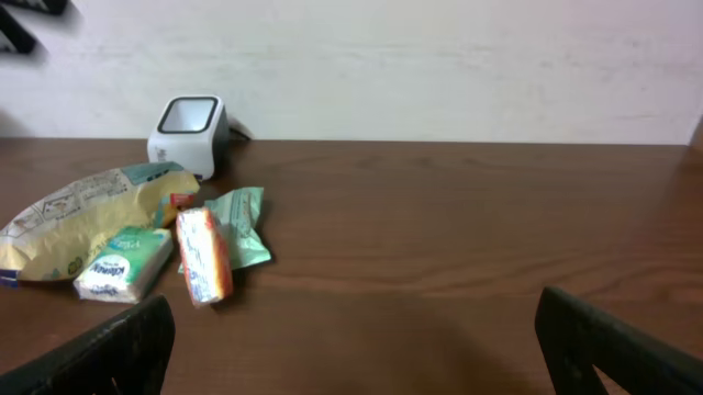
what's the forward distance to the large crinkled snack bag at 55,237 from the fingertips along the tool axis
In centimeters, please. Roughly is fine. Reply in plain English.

Looking down the gripper's axis, the fingertips are behind the large crinkled snack bag at 55,237 by 19 cm.

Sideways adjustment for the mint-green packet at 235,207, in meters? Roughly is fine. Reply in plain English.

The lateral move that lines the hand up with the mint-green packet at 235,207 is 0.12 m to the left.

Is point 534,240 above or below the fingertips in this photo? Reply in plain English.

In the photo, point 534,240 is above the fingertips.

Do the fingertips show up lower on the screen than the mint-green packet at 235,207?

Yes.

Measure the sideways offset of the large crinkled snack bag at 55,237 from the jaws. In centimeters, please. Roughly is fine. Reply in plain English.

The horizontal offset in the image from the tool tip to the large crinkled snack bag at 55,237 is 26 cm to the left.

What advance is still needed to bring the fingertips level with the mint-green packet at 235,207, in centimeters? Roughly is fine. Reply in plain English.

The approach depth from the fingertips to the mint-green packet at 235,207 is about 26 cm.

